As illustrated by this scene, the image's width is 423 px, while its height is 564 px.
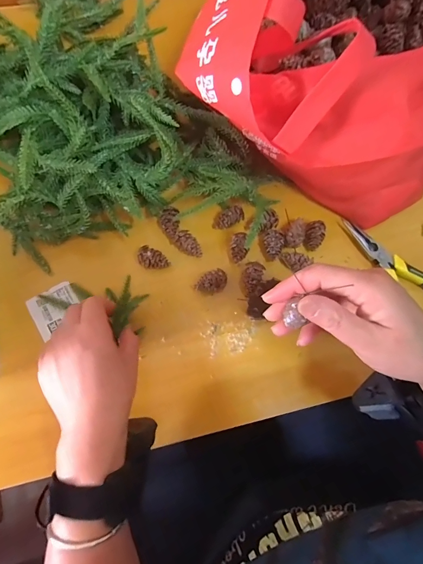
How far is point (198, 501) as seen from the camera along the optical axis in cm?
38.0

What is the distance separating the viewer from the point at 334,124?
1.017 ft

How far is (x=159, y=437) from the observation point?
1.076ft

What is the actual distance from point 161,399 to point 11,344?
6.48 inches

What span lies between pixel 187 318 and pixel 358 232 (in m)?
0.224

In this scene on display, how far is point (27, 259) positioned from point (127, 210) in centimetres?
12.5

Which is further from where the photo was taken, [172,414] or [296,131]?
[172,414]

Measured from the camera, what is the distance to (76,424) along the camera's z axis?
0.262 m

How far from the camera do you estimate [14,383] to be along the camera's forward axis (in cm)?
34.9

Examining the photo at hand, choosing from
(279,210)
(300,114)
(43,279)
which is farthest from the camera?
(279,210)

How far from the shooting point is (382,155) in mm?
314

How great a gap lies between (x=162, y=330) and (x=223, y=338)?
6.5 cm

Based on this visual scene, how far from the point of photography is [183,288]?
0.394 m

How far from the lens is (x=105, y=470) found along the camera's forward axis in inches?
9.81

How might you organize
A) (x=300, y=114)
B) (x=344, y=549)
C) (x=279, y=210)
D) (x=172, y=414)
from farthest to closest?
(x=279, y=210)
(x=172, y=414)
(x=300, y=114)
(x=344, y=549)

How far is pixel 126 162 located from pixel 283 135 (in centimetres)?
16.6

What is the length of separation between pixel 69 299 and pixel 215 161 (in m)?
0.216

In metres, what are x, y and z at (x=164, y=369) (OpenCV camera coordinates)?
(-0.048, 0.089, 0.360)

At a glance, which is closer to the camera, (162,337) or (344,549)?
(344,549)

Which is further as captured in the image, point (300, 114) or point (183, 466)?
point (183, 466)

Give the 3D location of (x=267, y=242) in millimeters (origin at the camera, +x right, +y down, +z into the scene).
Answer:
(63, -44, 397)

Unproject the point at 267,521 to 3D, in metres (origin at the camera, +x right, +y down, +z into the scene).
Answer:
(0.048, 0.206, 0.303)

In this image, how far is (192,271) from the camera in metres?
0.403
